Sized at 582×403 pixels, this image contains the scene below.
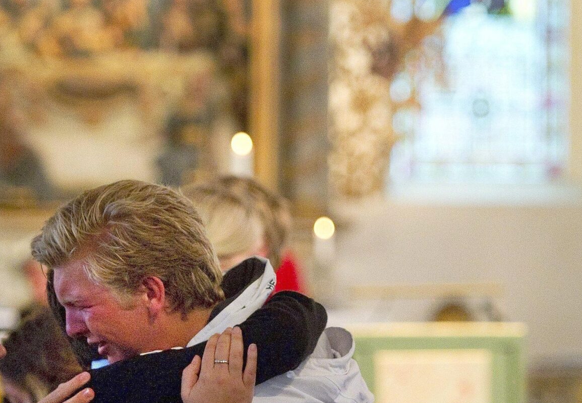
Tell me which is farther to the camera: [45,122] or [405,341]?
[45,122]

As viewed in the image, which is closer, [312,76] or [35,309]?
[35,309]

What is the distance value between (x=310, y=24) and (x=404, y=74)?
186 centimetres

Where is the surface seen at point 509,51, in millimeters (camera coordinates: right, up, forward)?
(1734, 1195, 24804)

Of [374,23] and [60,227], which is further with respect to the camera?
[374,23]

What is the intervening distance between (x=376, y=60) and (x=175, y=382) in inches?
691

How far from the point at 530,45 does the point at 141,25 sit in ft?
15.6

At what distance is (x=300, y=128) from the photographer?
2096cm

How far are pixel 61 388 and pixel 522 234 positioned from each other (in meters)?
19.7

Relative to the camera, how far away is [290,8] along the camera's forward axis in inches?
836

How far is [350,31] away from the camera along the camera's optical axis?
22109mm

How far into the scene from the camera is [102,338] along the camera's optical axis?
14.5 ft

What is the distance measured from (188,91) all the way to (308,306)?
16.7 metres

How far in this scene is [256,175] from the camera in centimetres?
2071

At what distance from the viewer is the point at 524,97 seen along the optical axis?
24846 millimetres

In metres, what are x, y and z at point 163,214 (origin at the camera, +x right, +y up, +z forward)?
(-0.18, -0.02, 4.42)

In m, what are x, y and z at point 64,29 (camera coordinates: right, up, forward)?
(-1.52, 1.15, 20.92)

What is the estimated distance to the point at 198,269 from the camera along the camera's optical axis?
4461mm

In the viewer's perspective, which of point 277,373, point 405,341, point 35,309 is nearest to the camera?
point 277,373

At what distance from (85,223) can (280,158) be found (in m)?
16.6

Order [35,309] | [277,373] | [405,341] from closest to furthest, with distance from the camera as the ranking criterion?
[277,373] < [35,309] < [405,341]

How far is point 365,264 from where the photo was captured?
2332 cm

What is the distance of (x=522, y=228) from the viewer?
23879 millimetres
